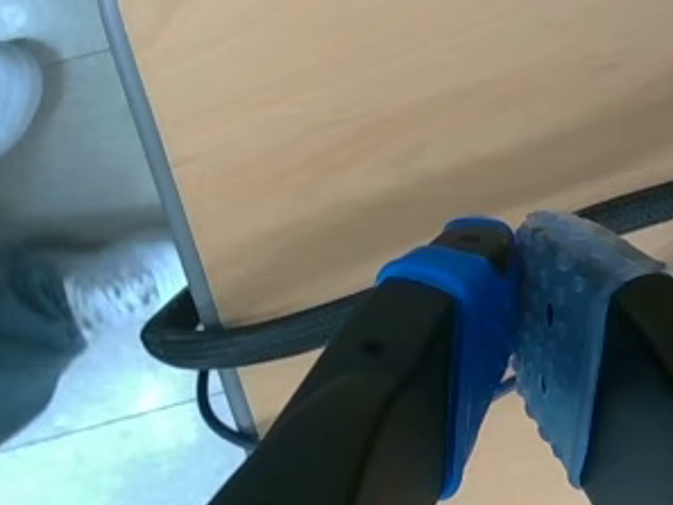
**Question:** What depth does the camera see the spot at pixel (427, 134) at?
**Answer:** roughly 0.324 m

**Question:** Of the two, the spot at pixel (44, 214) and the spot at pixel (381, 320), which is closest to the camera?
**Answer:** the spot at pixel (381, 320)

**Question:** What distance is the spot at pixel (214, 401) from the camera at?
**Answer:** roughly 0.380 m

